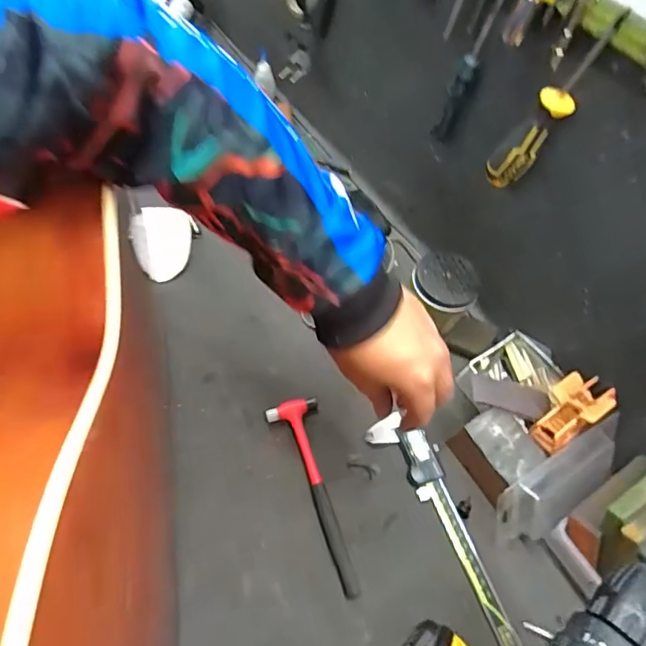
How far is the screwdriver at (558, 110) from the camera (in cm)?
39.0
